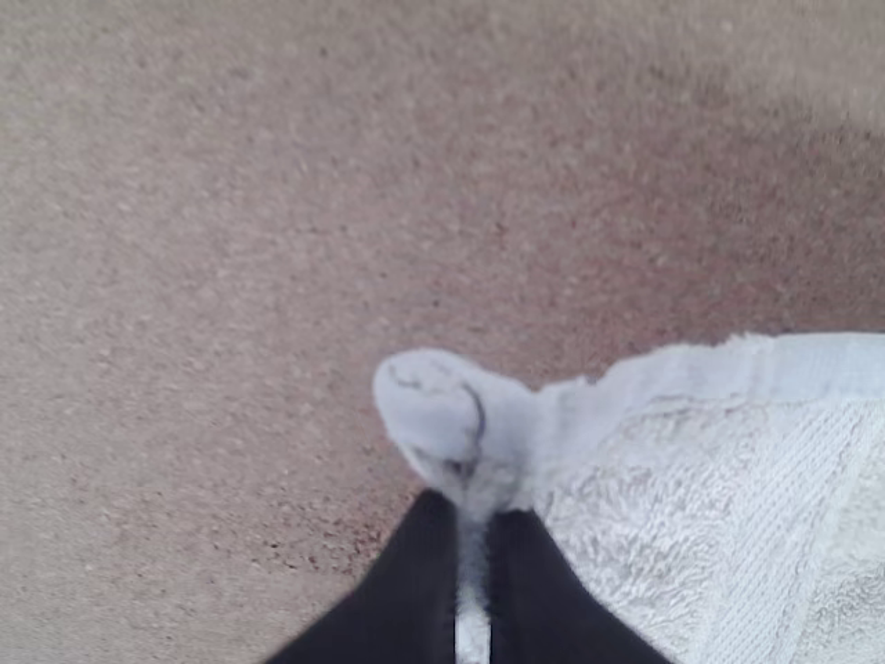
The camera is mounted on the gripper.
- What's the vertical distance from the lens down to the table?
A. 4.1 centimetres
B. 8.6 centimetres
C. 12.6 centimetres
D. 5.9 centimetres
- C.
